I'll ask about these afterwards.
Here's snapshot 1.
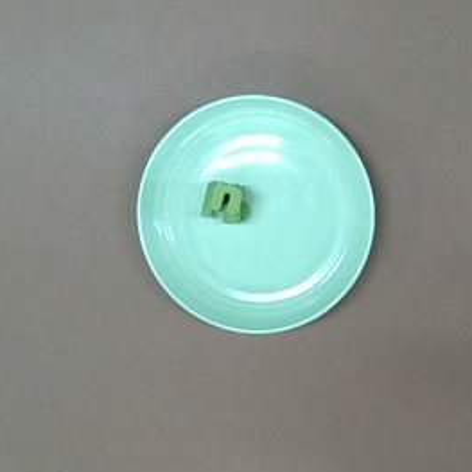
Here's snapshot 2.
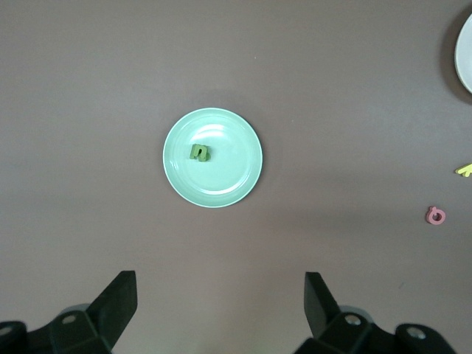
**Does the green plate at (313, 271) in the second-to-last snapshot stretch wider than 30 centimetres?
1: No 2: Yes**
1: No

